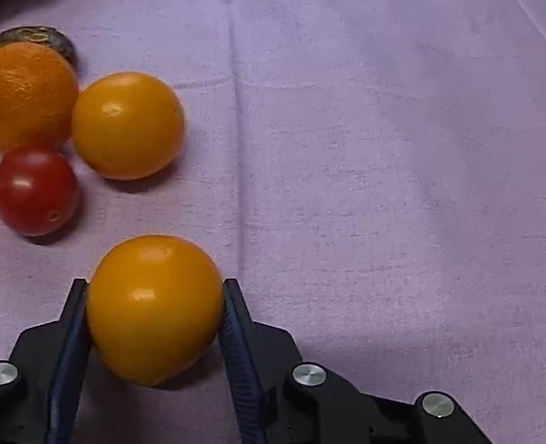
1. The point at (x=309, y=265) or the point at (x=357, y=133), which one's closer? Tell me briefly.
The point at (x=309, y=265).
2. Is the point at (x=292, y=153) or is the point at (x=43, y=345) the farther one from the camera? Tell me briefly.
It's the point at (x=292, y=153).
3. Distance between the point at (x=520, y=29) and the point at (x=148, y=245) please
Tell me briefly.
Estimated: 28.6 centimeters.
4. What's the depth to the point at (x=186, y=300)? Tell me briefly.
The depth is 10.0 centimeters.
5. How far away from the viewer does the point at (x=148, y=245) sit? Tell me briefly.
Roughly 10.6 centimeters.
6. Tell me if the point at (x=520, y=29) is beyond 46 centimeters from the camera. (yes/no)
no
